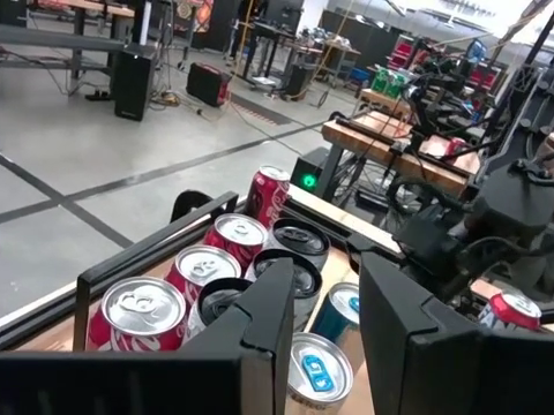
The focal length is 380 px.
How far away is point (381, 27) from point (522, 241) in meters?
5.324

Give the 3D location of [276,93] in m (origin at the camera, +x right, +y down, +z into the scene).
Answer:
(-0.007, -1.732, 5.706)

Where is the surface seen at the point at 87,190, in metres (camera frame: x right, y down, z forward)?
(-1.146, -0.101, 2.259)

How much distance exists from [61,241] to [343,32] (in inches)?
184.04

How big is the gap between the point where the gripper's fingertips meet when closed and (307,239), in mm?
225

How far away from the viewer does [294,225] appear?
0.348 meters

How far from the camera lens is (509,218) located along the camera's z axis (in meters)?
0.319

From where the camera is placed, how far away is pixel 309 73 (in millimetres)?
5488

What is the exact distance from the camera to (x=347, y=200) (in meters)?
2.805

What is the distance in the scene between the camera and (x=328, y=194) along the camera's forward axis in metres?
2.141

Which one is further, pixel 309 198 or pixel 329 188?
pixel 329 188

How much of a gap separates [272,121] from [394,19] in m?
2.059

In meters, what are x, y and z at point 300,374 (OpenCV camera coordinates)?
(0.014, 0.102, 0.226)

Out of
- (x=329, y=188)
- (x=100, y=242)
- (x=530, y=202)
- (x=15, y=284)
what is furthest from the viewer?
(x=329, y=188)

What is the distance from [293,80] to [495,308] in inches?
212.29

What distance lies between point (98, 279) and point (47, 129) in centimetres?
308.0

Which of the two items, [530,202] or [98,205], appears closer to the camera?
[530,202]

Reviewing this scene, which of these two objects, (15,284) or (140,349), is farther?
(15,284)

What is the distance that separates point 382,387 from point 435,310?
1.10 inches

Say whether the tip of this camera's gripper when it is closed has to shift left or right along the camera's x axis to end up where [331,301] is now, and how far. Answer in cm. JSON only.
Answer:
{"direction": "right", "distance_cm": 3.3}

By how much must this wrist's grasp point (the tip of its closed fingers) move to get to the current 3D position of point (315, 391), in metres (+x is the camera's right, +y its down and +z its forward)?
(0.012, 0.090, 0.112)

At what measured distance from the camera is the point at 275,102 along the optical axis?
552.2cm

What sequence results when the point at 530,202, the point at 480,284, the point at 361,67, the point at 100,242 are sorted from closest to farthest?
the point at 530,202 < the point at 480,284 < the point at 100,242 < the point at 361,67

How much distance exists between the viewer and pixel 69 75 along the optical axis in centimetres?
364.8

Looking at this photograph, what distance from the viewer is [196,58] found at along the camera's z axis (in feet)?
18.287

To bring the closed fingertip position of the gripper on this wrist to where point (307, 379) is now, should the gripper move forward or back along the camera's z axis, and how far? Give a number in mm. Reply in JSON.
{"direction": "forward", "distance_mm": 116}

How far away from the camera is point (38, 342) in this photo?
38.4 cm
